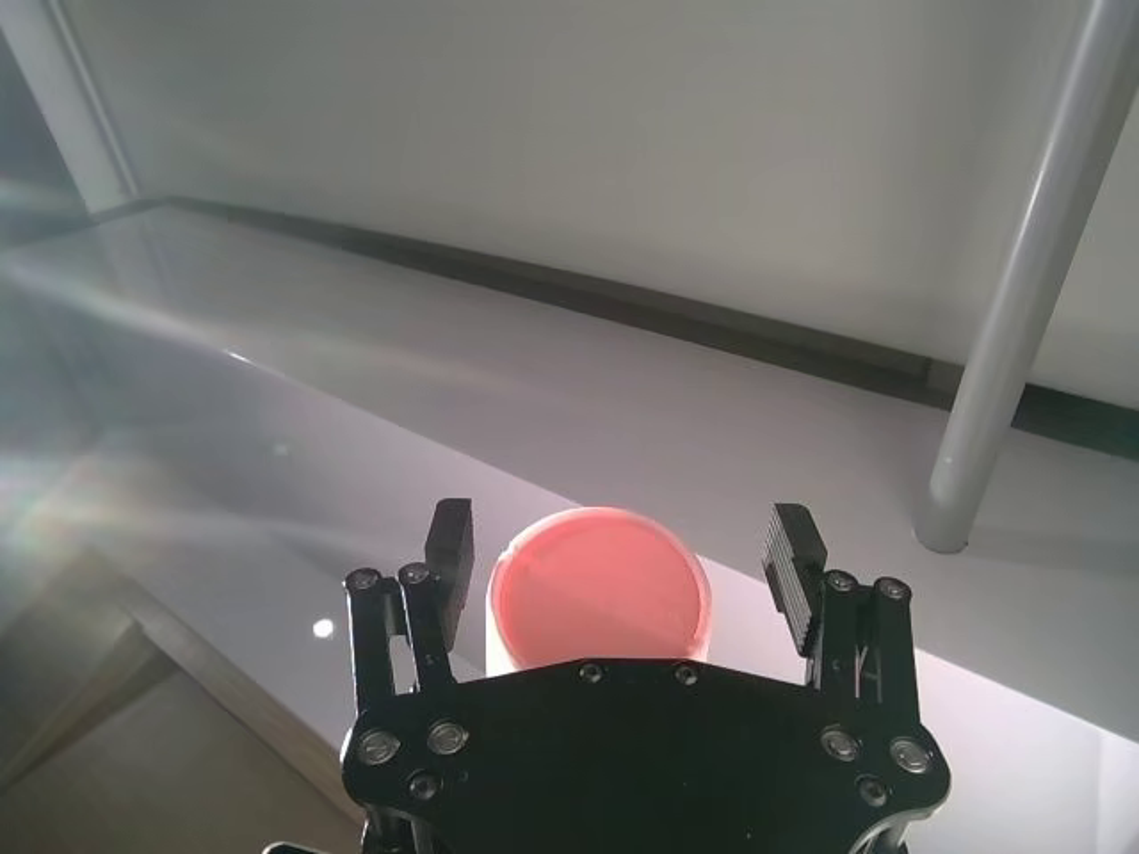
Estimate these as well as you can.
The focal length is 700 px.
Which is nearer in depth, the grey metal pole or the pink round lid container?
The pink round lid container.
